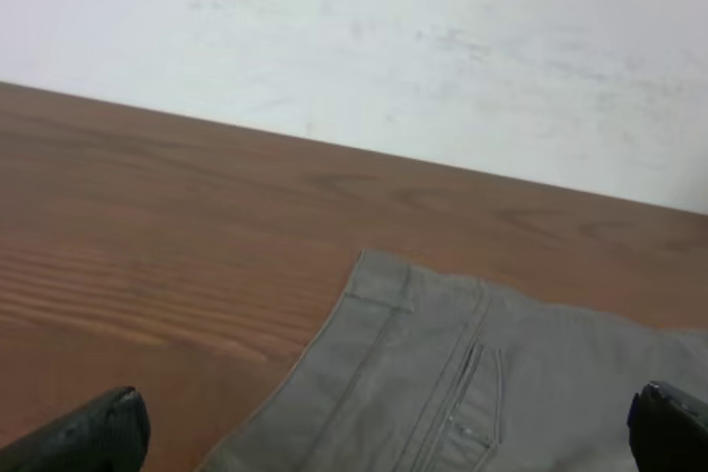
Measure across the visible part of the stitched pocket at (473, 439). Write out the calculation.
Actual span ≈ 3.2 cm
Edge pixels: (442, 426), (494, 448)
Span in the image = √((494 − 442)² + (448 − 426)²) = 56 px
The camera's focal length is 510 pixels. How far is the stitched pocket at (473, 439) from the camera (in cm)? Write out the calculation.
Depth = focal length × actual span ÷ span in the image = 510 × 3.2 ÷ 56 = 29.1 cm
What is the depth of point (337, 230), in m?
0.45
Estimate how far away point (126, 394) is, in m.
0.09
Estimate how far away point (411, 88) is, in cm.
57.1
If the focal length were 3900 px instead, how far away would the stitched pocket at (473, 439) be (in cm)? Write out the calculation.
Depth = focal length × actual span ÷ span in the image = 3900 × 3.2 ÷ 56 = 222.9 cm
